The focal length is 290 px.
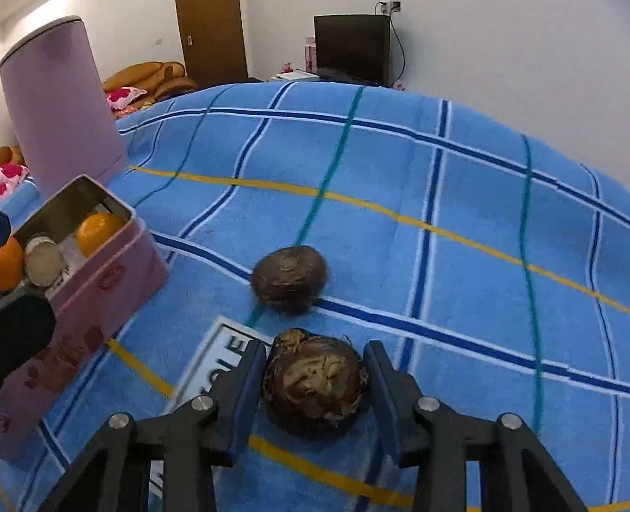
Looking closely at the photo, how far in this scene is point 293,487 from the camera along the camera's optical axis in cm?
8.6

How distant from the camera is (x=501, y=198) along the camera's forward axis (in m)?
0.183

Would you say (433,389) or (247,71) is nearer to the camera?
(433,389)

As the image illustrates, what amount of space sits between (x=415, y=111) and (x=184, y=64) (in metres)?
4.162

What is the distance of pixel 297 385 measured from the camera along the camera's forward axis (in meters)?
0.093

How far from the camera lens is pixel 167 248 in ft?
0.594

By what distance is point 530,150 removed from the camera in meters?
0.179

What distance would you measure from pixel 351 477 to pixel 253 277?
104mm

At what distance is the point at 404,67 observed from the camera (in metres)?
1.300

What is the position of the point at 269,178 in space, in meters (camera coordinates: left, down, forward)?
(0.035, -0.062, 0.220)

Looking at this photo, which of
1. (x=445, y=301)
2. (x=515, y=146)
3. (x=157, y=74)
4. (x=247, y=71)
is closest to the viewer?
(x=445, y=301)

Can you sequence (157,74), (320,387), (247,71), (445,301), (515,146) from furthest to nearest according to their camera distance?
(247,71), (157,74), (515,146), (445,301), (320,387)

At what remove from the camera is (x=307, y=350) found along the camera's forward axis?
0.342 ft

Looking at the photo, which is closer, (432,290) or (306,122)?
(432,290)

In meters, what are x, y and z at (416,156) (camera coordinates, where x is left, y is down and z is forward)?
(-0.079, -0.079, 0.206)

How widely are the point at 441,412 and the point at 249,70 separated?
4550mm

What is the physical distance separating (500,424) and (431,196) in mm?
171

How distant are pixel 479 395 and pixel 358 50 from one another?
6.028 ft

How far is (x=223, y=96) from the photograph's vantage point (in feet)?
0.888

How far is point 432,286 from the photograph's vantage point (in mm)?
150

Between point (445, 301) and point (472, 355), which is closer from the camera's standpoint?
point (472, 355)

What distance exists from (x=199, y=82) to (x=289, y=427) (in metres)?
4.379

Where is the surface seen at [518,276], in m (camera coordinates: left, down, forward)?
(-0.134, 0.011, 0.155)
